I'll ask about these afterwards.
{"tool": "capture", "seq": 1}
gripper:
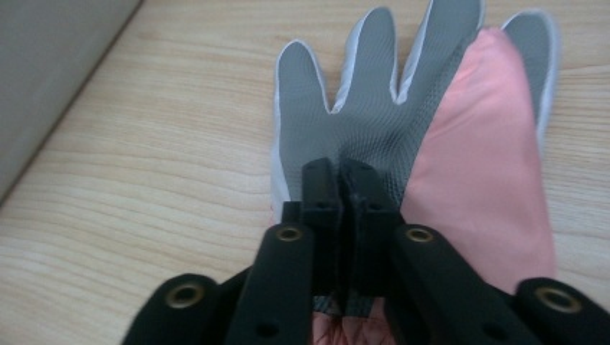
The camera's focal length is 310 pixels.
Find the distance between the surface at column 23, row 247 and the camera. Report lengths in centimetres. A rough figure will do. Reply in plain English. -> Looking through the camera, the surface at column 23, row 247 is about 17cm away.
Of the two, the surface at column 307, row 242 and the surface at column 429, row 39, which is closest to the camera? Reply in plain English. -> The surface at column 307, row 242 and the surface at column 429, row 39 differ in depth, and the closer of them is the surface at column 307, row 242.
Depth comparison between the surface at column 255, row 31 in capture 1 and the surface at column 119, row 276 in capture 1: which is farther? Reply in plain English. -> Of the surface at column 255, row 31 in capture 1 and the surface at column 119, row 276 in capture 1, the more distant from the viewpoint is the surface at column 255, row 31 in capture 1.
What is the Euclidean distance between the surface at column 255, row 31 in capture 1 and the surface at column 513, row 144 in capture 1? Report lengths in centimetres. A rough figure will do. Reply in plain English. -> The vector from the surface at column 255, row 31 in capture 1 to the surface at column 513, row 144 in capture 1 has a length of 17cm.
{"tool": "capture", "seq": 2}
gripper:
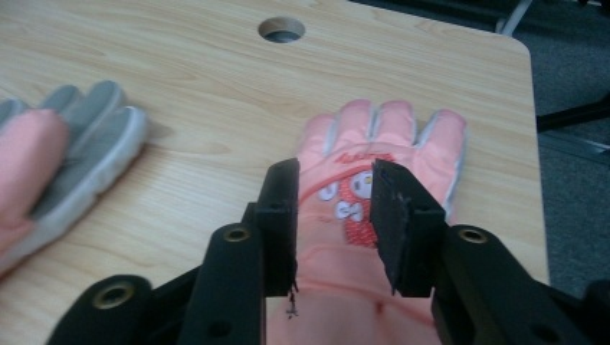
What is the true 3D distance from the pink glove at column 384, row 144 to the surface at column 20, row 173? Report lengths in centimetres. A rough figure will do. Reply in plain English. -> A string stretched from the pink glove at column 384, row 144 to the surface at column 20, row 173 would measure 20cm.
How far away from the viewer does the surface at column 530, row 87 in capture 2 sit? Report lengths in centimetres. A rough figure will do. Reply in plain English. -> Along the camera's viewing axis, the surface at column 530, row 87 in capture 2 is 29cm out.
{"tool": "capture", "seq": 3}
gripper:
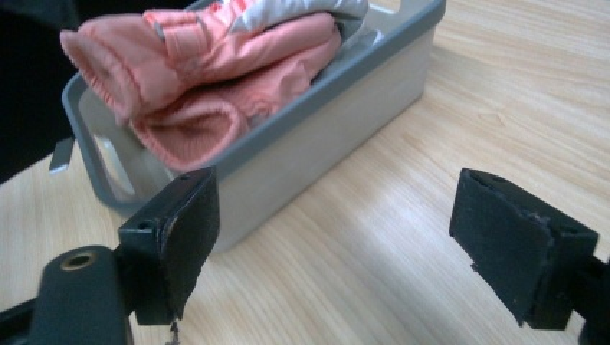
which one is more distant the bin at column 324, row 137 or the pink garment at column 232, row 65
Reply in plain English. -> Between the bin at column 324, row 137 and the pink garment at column 232, row 65, the one lying at greater depth is the bin.
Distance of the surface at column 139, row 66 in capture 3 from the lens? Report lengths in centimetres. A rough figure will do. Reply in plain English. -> The distance between the lens and the surface at column 139, row 66 in capture 3 is 16cm.
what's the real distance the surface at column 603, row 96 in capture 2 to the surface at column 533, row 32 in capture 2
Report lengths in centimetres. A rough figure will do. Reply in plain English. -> Measured in 3D, the distance from the surface at column 603, row 96 in capture 2 to the surface at column 533, row 32 in capture 2 is 43cm.
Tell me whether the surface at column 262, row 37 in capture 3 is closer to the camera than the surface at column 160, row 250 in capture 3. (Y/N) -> N
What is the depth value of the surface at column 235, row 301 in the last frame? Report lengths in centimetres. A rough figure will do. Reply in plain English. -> The scene depth at the surface at column 235, row 301 in the last frame is 21cm.
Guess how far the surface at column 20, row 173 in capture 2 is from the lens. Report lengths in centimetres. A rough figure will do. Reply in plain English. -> The distance from the camera to the surface at column 20, row 173 in capture 2 is 16cm.
